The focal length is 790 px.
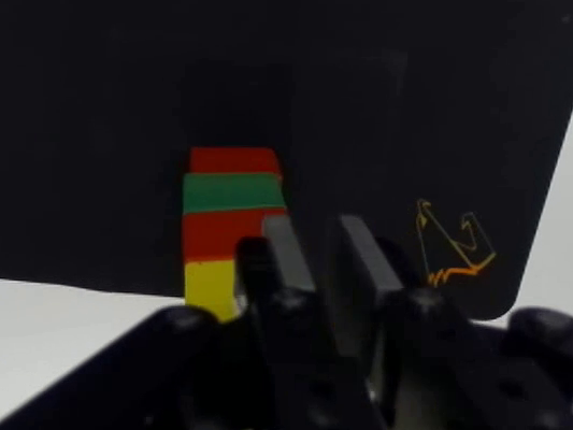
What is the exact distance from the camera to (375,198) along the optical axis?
1.608 feet

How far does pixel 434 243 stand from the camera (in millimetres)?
508

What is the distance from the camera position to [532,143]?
489mm

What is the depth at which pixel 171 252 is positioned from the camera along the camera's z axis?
0.488m

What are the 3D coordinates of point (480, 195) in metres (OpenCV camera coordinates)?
(0.116, -0.013, 0.498)

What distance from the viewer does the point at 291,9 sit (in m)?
0.438

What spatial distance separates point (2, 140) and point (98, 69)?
73 mm

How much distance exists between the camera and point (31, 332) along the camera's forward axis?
50.3 cm

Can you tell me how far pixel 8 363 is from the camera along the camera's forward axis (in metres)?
0.510

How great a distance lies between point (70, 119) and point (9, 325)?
149 mm

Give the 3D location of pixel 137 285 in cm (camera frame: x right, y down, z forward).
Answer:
(-9.6, 4.5, 49.6)

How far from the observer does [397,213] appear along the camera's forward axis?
0.496m

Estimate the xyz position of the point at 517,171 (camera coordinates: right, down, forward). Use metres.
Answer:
(0.137, -0.027, 0.495)

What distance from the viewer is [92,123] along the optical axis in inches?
17.67

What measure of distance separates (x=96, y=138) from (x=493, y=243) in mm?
255

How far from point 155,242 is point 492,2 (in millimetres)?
240

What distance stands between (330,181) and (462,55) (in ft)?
0.340

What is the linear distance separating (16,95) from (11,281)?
0.407 feet
